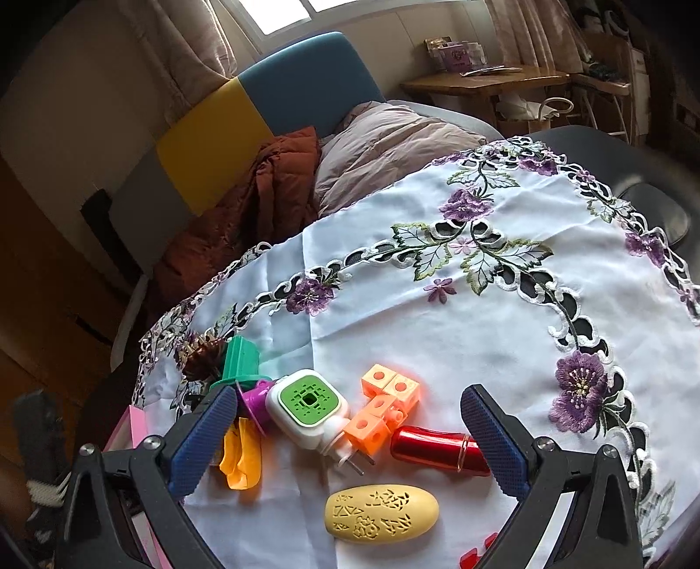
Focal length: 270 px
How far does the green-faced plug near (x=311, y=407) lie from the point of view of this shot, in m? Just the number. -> 0.175
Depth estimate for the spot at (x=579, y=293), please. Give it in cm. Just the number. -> 16.4
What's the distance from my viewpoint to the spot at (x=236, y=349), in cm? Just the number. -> 25.5
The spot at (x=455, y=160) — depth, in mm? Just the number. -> 340
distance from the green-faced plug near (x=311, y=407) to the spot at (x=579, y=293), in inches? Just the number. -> 9.2
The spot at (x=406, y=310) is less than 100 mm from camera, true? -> Nope
